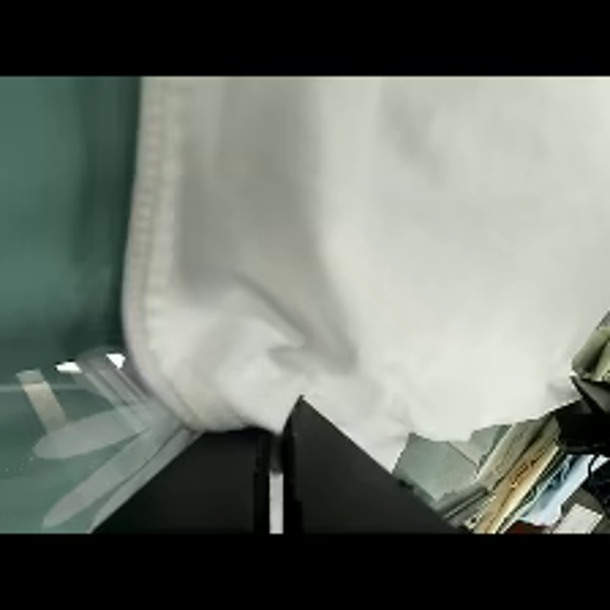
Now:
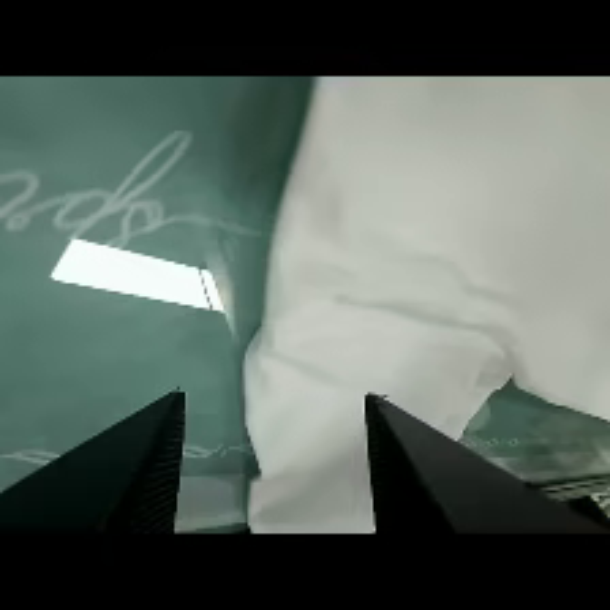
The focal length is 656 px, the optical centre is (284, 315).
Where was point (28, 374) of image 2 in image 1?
out of view
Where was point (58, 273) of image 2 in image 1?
out of view
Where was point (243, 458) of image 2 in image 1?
out of view
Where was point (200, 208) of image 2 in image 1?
out of view
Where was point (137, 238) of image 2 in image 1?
out of view
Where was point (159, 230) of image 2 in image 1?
out of view
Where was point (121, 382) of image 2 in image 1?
out of view
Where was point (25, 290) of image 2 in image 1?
out of view
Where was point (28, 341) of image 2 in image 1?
out of view
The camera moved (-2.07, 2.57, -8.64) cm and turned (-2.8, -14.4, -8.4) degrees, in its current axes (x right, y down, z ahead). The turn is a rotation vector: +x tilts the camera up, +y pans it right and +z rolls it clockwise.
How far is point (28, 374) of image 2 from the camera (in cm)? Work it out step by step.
In image 1: out of view, so can't triangulate
Depth: about 21.1 cm
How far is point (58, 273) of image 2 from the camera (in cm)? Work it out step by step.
In image 1: out of view, so can't triangulate
Depth: about 19.0 cm
